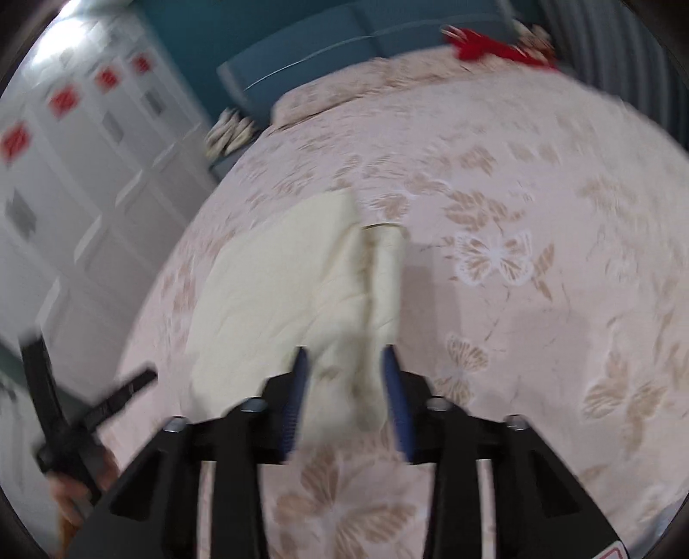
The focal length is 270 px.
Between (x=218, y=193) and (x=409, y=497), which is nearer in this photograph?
(x=409, y=497)

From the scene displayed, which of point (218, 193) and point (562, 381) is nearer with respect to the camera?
point (562, 381)

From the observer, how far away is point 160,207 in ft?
4.172

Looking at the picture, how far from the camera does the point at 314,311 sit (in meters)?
0.208

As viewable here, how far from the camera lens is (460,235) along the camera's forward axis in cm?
33.8

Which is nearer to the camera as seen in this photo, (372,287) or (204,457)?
(204,457)

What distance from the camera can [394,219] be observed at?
0.412 m

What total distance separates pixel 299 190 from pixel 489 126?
0.511m

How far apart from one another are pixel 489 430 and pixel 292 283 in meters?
0.200

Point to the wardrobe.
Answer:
(64, 180)

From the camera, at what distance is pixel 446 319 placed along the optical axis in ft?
0.909

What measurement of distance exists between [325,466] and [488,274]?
0.920ft

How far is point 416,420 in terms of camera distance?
0.227 ft

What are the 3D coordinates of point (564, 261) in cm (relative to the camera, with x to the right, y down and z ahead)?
(26.9, -3.4, 24.6)

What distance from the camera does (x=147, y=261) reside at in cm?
116.3

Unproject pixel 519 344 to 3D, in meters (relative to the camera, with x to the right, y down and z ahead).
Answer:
(0.175, 0.056, 0.224)

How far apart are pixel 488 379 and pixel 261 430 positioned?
22.6 cm

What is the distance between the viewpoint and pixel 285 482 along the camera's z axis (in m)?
0.226
